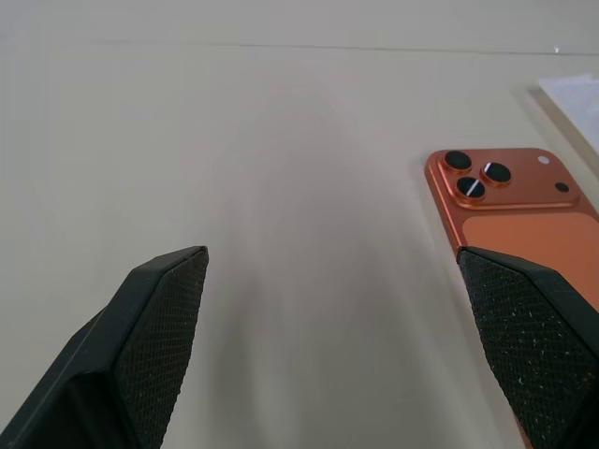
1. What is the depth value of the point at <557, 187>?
That's 20.0 cm.
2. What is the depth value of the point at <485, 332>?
That's 8.8 cm.
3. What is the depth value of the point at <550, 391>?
That's 6.5 cm.
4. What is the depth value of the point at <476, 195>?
That's 18.7 cm.
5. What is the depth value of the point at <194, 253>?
That's 9.7 cm.
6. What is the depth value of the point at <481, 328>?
That's 9.0 cm.
